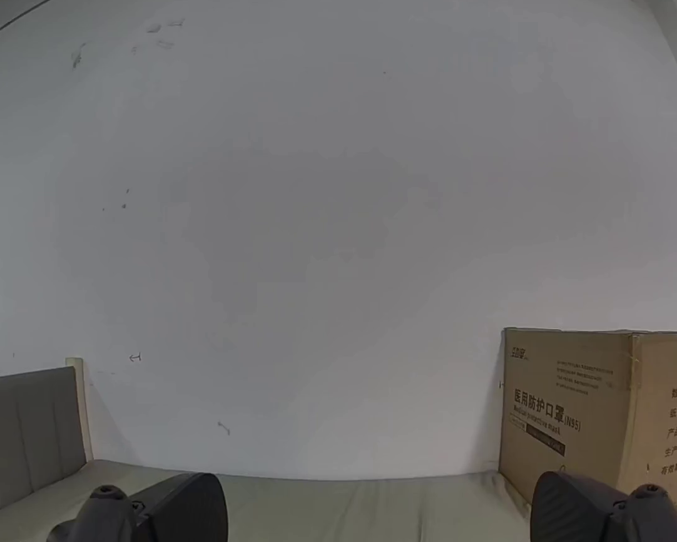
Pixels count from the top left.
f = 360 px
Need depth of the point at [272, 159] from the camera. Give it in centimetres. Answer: 118.3 cm
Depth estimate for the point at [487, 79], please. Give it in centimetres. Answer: 120.7 cm
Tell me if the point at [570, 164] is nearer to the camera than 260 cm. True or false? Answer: True
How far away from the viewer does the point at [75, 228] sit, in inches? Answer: 46.5 in
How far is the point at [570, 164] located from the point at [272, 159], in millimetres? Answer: 1104 mm
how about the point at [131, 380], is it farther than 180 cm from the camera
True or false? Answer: False
